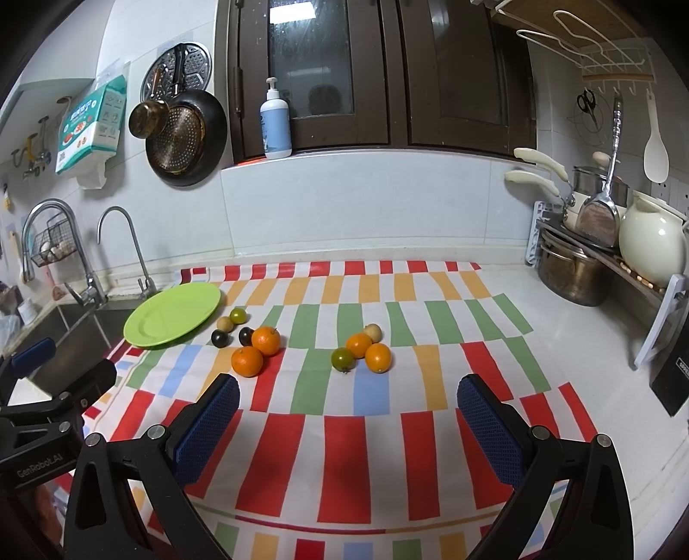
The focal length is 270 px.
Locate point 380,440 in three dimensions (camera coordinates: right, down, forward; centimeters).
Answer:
(3.0, 13.9, 22.9)

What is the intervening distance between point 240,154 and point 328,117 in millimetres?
219

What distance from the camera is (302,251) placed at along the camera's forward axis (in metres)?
0.566

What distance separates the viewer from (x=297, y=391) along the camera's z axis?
0.290 meters

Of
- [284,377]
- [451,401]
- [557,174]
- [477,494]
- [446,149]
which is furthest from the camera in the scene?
[446,149]

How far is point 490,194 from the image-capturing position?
1.643 feet

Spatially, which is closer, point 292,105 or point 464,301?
point 464,301

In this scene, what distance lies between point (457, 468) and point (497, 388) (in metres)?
0.118

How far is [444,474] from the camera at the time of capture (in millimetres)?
188

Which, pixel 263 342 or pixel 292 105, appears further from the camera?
pixel 292 105

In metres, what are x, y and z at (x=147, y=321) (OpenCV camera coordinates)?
(-0.402, 0.049, 0.418)

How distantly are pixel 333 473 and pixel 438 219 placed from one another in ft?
1.683

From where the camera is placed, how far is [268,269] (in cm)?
56.9

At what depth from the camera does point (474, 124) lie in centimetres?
47.4

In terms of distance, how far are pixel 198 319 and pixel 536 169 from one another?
78.8cm

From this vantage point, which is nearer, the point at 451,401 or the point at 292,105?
the point at 451,401

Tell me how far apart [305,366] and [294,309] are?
142 mm

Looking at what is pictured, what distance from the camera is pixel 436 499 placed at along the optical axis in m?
0.168

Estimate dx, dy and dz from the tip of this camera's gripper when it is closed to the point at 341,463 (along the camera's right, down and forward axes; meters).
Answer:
(-0.007, 0.116, 0.080)

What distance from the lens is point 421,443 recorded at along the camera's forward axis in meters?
0.221

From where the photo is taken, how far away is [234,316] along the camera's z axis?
0.403m

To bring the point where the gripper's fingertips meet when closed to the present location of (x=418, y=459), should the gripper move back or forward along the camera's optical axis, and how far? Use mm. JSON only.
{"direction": "forward", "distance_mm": 77}

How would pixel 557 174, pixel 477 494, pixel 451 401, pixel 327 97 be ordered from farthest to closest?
pixel 327 97 > pixel 557 174 > pixel 451 401 > pixel 477 494

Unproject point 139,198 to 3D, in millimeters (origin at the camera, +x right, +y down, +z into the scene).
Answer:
(-539, -252, 493)

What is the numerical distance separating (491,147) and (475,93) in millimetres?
142

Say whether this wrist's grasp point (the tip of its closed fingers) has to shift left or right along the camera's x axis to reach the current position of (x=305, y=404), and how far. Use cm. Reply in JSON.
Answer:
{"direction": "left", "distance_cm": 4.9}

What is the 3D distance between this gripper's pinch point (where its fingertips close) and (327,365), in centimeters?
20.4
